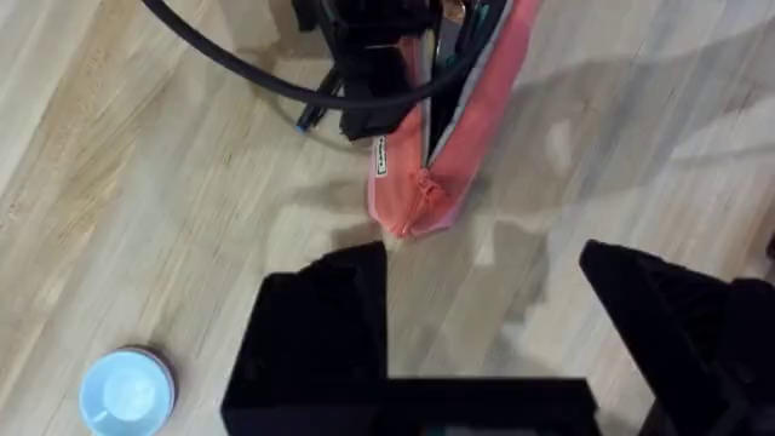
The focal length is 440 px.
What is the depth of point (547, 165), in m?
0.394
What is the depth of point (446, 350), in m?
0.392
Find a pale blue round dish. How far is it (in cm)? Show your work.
Pixel: (127, 385)
Opposite edges: (80, 391), (174, 391)
Size in pixels = 174 − 80 = 94 px
Physical size ≈ 8.2 cm
Depth = focal length × physical size ÷ size in pixels = 440 × 8.2 ÷ 94 = 38.4 cm
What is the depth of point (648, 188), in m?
0.393
